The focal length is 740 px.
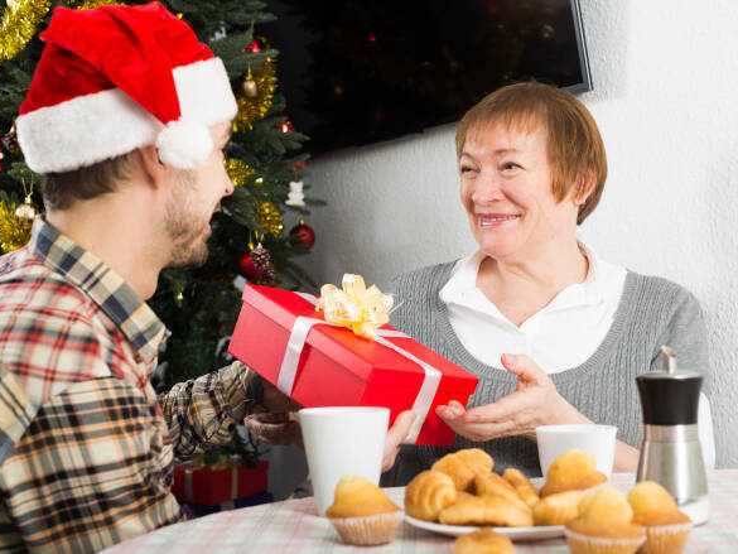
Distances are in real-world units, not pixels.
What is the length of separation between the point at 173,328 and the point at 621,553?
5.44ft

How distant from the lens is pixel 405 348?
1208mm

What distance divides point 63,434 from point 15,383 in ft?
0.25

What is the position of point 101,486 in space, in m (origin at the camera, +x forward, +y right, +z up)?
(0.80, -0.29, -0.23)

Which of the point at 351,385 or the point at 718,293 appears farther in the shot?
the point at 718,293

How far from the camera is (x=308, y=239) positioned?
2.27m

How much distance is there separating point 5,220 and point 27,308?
1.11 m

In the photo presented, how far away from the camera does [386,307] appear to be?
46.3 inches

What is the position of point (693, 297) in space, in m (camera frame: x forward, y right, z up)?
(1.43, 0.62, -0.04)

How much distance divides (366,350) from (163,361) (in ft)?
3.67

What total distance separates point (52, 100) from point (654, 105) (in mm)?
1180

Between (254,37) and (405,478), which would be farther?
(254,37)

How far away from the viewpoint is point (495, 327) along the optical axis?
1.46 metres

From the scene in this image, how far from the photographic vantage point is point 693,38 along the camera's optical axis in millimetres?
1494

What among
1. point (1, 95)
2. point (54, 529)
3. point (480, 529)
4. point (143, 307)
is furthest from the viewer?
point (1, 95)

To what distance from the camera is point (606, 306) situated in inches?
56.6

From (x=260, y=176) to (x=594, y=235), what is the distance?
2.95 feet

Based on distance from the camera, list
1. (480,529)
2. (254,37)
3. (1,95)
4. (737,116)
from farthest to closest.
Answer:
1. (254,37)
2. (1,95)
3. (737,116)
4. (480,529)

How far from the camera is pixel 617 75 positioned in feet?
5.35

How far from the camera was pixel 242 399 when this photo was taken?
4.32 ft

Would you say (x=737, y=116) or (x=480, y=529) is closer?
(x=480, y=529)

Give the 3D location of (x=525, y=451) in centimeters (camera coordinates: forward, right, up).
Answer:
(133, 28, -31)

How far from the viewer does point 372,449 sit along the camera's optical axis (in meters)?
0.79
